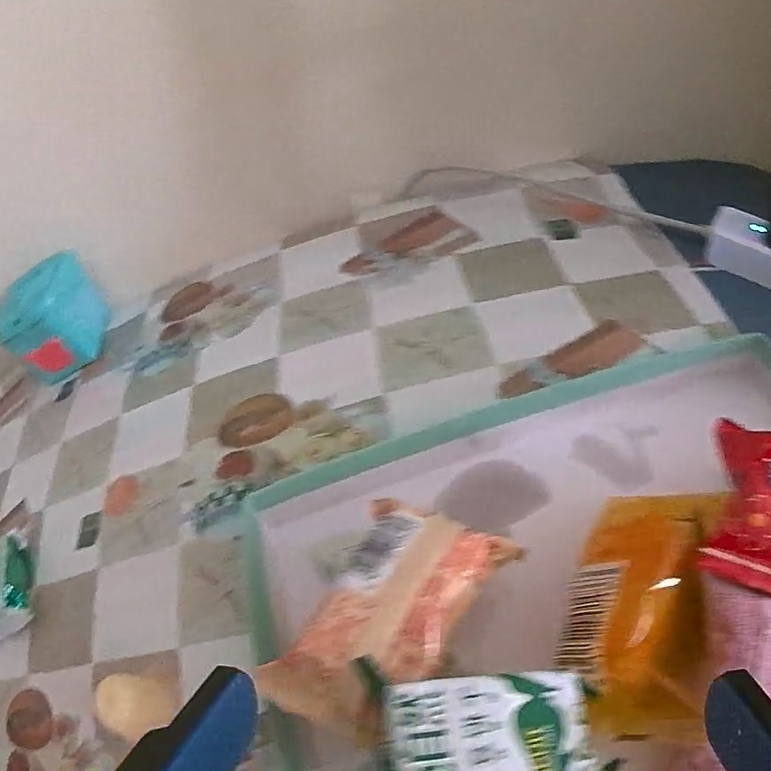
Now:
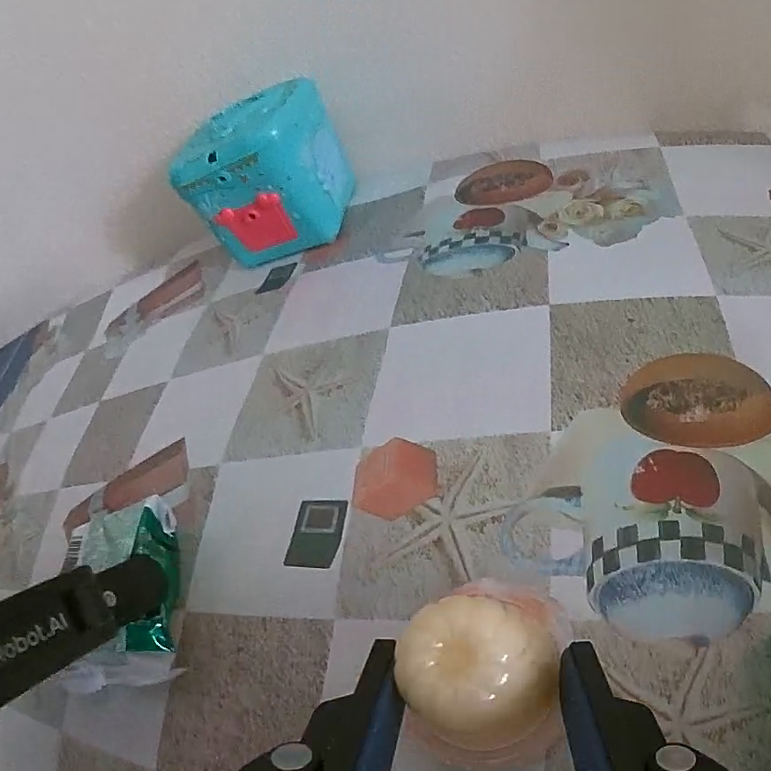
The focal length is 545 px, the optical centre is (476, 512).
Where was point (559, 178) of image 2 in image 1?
[218, 292]
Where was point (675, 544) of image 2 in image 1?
[231, 496]
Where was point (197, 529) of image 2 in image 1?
[37, 543]
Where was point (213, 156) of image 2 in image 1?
[18, 321]
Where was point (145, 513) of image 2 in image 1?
[9, 541]
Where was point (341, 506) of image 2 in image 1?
[99, 514]
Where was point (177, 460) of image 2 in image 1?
[23, 511]
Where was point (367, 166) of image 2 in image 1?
[114, 301]
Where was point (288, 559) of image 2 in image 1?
[77, 546]
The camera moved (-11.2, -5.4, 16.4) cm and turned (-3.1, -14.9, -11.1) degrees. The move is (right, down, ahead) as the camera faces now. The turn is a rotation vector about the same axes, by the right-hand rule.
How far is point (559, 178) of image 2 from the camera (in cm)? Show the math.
In image 1: (218, 292)
Lens distortion: too large to triangulate
Depth ≈ 24.5 cm
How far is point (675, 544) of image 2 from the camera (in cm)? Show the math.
In image 1: (231, 496)
Lens distortion: too large to triangulate
Depth ≈ 14.7 cm
